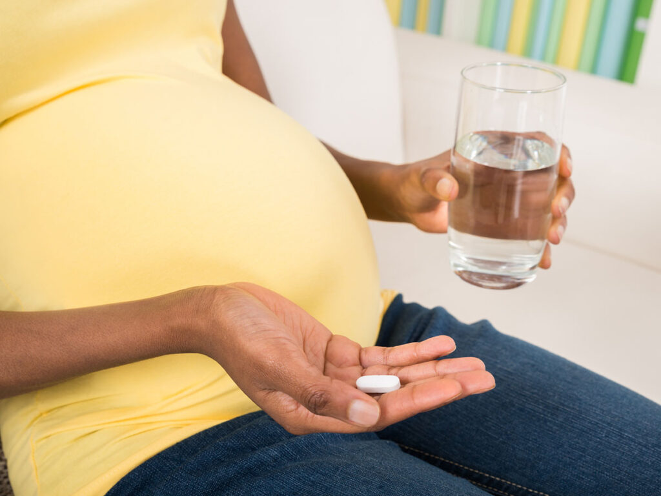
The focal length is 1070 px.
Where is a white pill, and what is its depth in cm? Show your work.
Position in the image: (377, 383)
Edges: (355, 384), (398, 383)
Size in the image = √((398 − 355)² + (384 − 383)²) = 43 px
Actual size ≈ 2.1 cm
Depth = focal length × actual size ÷ size in the image = 1070 × 2.1 ÷ 43 = 52.3 cm
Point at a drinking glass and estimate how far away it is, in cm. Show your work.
Position in the image: (505, 171)
Edges: (493, 288), (517, 64)
Size in the image = √((517 − 493)² + (288 − 64)²) = 225 px
Actual size ≈ 13.3 cm
Depth = focal length × actual size ÷ size in the image = 1070 × 13.3 ÷ 225 = 63.2 cm
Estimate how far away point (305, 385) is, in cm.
49.8
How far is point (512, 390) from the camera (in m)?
0.68
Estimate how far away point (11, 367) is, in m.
0.57
